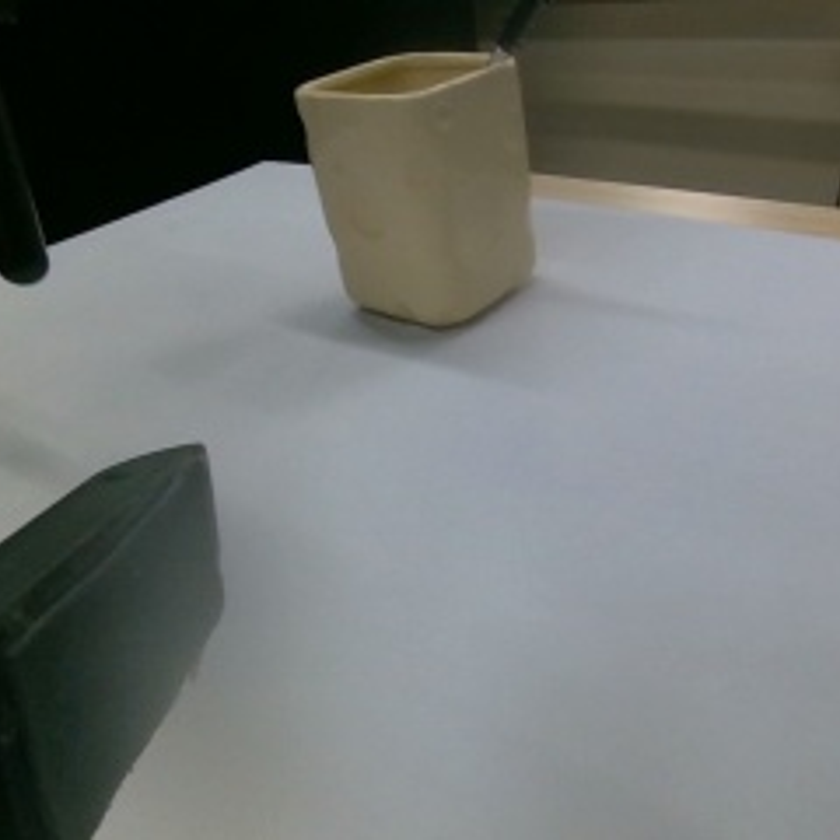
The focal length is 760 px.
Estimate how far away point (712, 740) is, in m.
0.179
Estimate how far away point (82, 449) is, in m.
0.313
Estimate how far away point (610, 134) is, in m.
1.618
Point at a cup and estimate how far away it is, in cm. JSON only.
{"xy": [421, 183], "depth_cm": 31.7}
